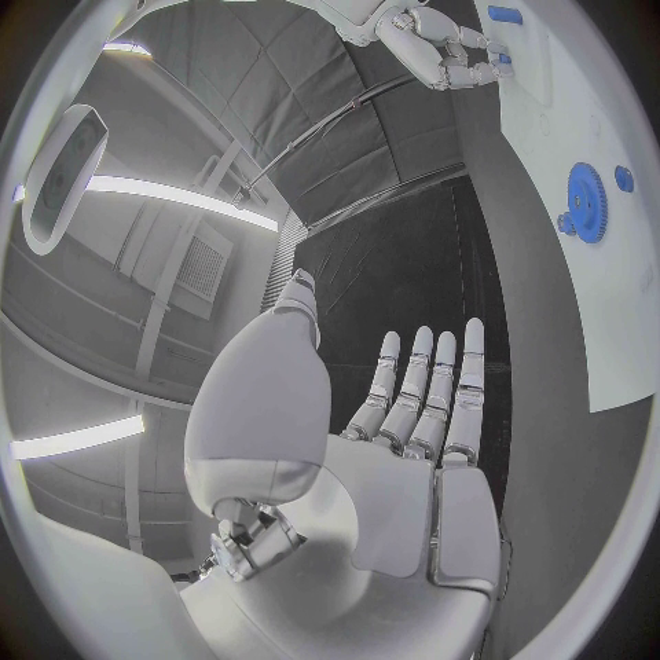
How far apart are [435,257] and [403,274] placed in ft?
0.52

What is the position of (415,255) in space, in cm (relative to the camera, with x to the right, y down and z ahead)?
(38.8, -28.2, 79.9)

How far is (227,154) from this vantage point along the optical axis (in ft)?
5.73

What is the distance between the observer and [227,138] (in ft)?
5.51

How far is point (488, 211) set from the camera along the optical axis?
37.0cm

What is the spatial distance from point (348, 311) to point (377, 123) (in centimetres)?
86.2

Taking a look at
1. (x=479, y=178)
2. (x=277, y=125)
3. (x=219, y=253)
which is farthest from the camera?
(x=219, y=253)

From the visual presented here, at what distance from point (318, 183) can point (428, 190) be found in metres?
0.74

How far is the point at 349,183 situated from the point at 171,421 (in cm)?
222.5

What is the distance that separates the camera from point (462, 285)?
651 mm

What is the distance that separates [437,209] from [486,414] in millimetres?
764

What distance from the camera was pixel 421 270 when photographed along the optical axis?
2.526 feet

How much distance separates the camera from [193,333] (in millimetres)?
1583

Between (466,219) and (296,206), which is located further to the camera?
(296,206)

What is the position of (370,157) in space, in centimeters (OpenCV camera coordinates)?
(22.8, -83.5, 93.5)

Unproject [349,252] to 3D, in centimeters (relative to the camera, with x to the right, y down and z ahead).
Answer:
(9.9, -36.2, 104.3)

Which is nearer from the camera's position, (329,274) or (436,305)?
(436,305)

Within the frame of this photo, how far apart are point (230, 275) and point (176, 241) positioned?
0.70m

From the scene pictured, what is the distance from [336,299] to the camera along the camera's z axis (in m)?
1.02

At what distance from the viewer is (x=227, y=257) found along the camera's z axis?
6.202 ft

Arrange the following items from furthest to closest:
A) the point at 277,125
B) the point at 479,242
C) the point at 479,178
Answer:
the point at 277,125, the point at 479,242, the point at 479,178

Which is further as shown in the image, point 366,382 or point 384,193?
point 384,193

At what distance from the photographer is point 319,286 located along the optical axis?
1116 millimetres
